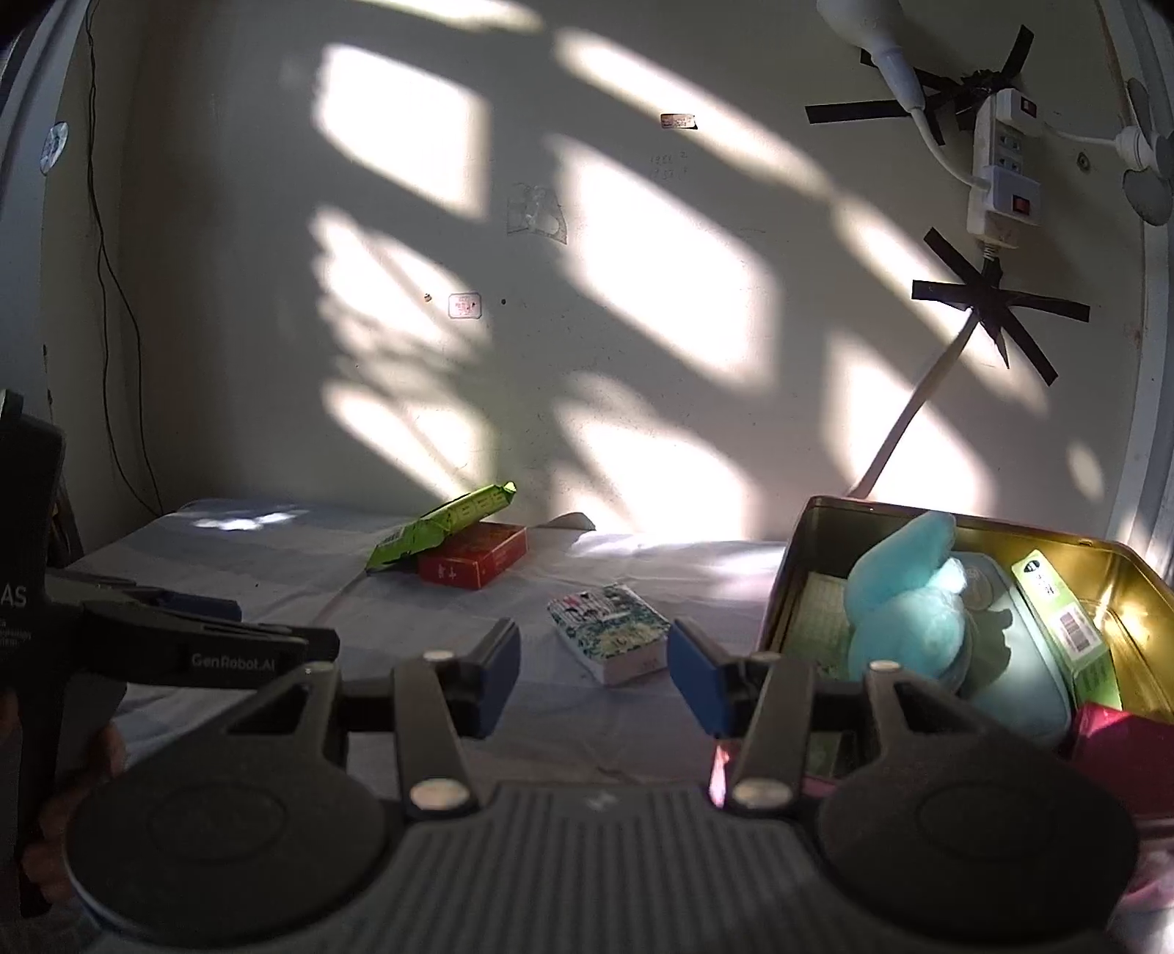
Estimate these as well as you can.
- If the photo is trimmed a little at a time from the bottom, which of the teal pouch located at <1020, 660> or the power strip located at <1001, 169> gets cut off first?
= the teal pouch
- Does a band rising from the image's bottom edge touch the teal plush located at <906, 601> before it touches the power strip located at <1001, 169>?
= yes
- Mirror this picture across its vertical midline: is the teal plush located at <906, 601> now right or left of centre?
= left
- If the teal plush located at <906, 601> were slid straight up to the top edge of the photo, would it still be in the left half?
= no
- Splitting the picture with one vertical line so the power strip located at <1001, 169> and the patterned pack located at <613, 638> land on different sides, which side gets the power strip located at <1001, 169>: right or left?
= right
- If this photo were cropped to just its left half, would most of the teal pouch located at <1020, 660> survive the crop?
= no
